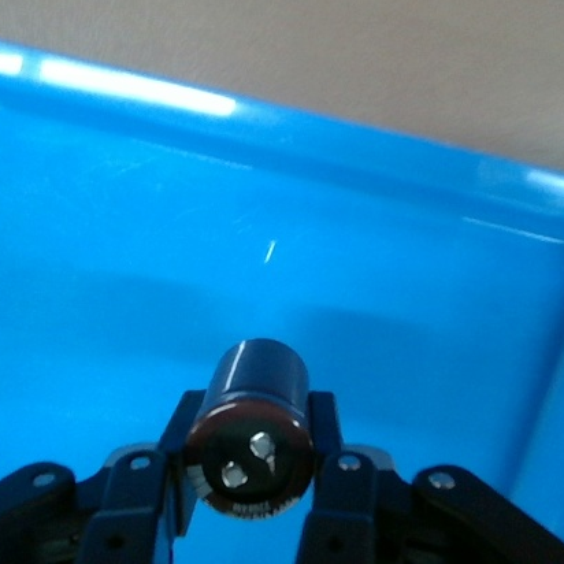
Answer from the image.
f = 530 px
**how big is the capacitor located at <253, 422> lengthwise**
0.053 meters end to end.

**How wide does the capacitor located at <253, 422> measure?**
0.029 meters or so.

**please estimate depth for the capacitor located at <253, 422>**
Somewhere near 0.130 meters.

